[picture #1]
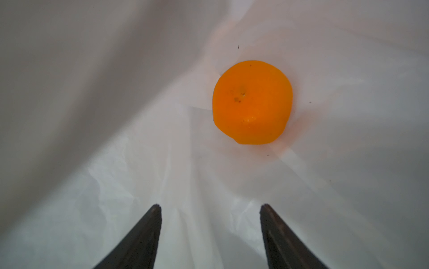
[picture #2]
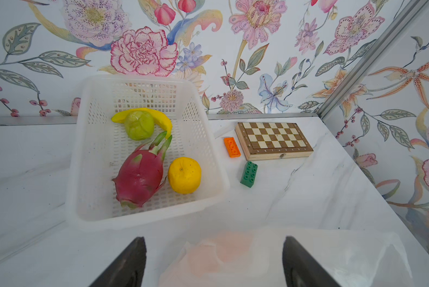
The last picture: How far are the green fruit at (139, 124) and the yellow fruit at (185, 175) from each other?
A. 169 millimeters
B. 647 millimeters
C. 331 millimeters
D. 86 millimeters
A
